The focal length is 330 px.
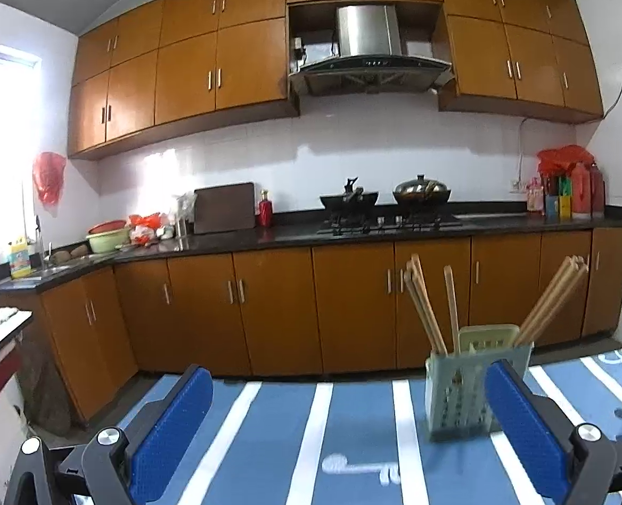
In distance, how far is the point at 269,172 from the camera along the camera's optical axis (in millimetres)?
2035

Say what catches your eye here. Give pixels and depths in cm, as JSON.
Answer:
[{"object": "blue-and-white striped tablecloth", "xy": [350, 483], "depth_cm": 31.8}, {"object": "pale green perforated utensil holder", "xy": [462, 393], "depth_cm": 34.7}, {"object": "dark countertop", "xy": [403, 239], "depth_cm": 145.9}]

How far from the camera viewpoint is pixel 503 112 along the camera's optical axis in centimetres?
173.8

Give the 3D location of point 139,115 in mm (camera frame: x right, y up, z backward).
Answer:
(-1055, 829, -1680)

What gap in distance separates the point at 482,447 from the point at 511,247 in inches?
53.23

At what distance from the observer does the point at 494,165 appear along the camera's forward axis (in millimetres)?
1871

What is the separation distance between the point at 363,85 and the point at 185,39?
3.720ft

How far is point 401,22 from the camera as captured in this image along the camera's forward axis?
5.560ft

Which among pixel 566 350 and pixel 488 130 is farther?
pixel 488 130

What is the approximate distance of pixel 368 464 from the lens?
34.8 centimetres

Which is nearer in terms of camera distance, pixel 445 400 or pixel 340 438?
pixel 445 400

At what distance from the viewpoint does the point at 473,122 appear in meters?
1.844

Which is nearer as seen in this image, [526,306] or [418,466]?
[418,466]

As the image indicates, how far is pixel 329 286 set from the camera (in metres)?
1.529

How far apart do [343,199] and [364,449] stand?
4.418ft

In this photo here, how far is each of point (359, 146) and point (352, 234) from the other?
2.408 feet

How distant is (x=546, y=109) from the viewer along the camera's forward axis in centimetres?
153.6

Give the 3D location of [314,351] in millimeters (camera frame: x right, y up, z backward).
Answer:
(14, -494, -1599)
